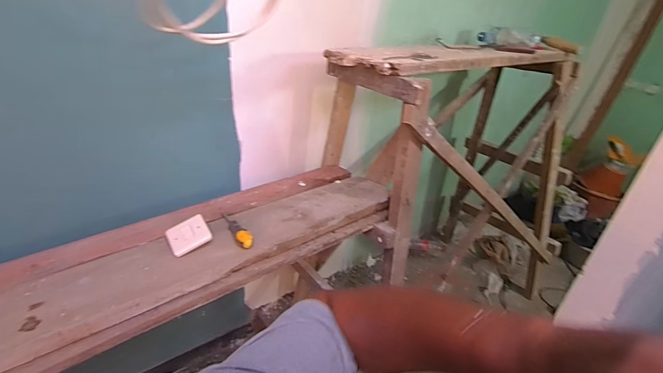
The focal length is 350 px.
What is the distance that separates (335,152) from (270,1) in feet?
1.693

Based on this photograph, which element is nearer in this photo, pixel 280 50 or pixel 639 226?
pixel 639 226

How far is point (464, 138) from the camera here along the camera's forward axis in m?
1.718

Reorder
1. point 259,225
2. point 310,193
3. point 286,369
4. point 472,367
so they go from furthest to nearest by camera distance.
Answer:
point 310,193
point 259,225
point 286,369
point 472,367

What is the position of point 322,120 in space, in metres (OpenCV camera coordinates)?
(-0.032, -0.232, 1.234)

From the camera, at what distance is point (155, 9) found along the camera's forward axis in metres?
0.619

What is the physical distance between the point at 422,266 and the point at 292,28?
52.52 inches

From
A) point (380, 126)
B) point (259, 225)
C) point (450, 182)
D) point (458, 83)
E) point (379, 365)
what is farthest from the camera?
point (450, 182)

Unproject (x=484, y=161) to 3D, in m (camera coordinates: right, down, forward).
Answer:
(0.752, -0.123, 1.727)

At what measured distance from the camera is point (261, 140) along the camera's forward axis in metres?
1.148

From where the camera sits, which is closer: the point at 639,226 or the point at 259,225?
the point at 639,226

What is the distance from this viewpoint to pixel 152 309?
63.2 cm

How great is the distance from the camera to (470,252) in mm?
1914

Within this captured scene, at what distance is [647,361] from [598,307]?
272mm

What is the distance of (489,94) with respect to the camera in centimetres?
151.1

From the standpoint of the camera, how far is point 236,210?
89.4 centimetres

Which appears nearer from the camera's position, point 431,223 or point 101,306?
point 101,306

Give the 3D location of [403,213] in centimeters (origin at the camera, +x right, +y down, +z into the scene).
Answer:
(19.1, 7.3, 93.7)

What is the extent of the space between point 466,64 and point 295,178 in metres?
0.574

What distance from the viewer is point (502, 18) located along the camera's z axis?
1.516 metres

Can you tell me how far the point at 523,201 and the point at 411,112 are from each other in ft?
5.505

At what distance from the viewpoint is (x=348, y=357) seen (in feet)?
1.147

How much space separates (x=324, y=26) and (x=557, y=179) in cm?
108.7
